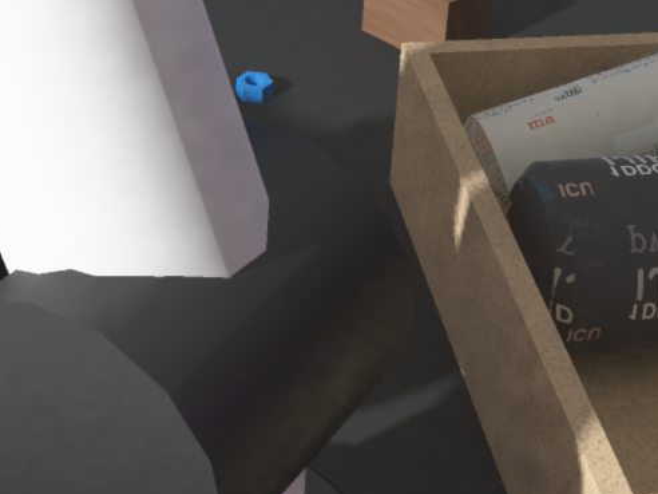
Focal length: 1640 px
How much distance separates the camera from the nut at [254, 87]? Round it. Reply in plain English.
About 83cm.

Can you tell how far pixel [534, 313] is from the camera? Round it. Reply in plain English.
Depth: 58cm.

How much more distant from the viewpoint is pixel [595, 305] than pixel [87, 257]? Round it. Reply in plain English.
The gap is 20cm.

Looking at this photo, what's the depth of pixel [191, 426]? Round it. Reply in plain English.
I'd say 41cm.

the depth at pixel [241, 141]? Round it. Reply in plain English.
The camera is 45cm from pixel [241, 141].

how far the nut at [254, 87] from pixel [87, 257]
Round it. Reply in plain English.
It comes to 41cm.

